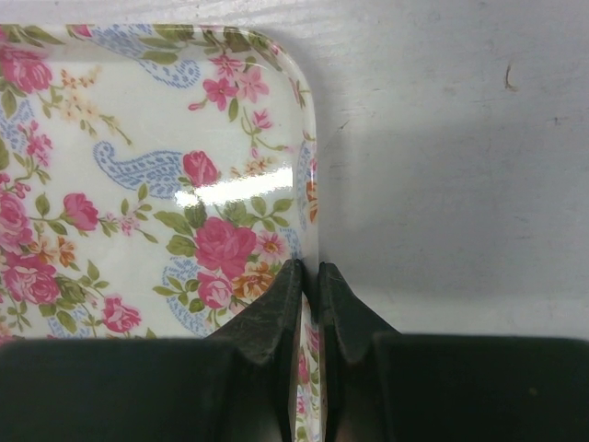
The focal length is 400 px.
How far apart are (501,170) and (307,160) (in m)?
0.063

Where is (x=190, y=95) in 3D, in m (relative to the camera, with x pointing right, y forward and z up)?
(-0.034, 0.134, 0.041)

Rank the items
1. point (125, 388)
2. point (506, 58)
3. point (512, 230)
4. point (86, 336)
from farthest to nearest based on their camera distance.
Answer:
point (86, 336) > point (512, 230) > point (506, 58) > point (125, 388)

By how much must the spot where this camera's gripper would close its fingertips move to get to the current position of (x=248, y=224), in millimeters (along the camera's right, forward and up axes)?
(-23, 0, 17)

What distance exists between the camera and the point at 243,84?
0.422 feet

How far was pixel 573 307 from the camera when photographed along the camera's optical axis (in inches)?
5.49

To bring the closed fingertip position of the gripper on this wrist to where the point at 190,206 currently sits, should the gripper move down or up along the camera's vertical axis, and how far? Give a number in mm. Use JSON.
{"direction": "up", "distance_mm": 23}

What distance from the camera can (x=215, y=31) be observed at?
0.122 m

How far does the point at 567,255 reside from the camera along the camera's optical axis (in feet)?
0.432

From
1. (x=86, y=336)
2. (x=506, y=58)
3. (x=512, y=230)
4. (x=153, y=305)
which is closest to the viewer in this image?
(x=506, y=58)

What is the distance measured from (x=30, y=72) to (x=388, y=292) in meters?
0.149

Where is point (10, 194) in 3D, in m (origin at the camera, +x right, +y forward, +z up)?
(-0.112, 0.163, 0.010)

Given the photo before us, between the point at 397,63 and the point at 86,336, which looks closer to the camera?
the point at 397,63

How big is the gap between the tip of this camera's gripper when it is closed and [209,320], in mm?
53

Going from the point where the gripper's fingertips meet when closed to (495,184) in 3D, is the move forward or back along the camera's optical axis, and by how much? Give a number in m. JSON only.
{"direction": "back", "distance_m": 0.023}

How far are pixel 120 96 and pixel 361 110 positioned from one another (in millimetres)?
81

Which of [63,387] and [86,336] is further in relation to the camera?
[86,336]

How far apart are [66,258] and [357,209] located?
0.122m

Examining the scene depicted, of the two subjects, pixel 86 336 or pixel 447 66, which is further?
pixel 86 336

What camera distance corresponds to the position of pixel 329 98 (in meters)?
0.125

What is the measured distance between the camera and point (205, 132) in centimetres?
13.8

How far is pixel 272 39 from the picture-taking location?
12.1cm

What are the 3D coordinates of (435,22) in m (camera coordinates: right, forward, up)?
(0.040, 0.110, 0.056)

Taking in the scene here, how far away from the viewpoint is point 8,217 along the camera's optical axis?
0.168 m

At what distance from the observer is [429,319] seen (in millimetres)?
154

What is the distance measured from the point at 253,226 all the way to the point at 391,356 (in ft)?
0.384

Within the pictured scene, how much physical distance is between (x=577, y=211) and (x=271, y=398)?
0.119 meters
